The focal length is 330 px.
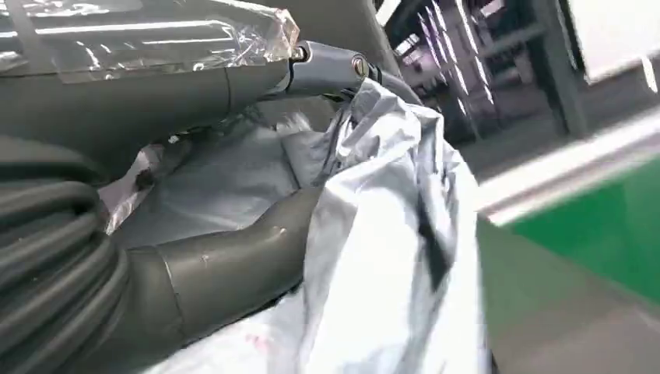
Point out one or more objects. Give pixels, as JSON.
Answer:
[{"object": "parcel", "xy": [388, 233]}]

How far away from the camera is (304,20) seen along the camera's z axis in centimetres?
23.8

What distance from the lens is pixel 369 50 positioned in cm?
24.5

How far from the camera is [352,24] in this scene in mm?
241

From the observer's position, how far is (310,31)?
0.785 ft

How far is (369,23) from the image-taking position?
0.794 ft
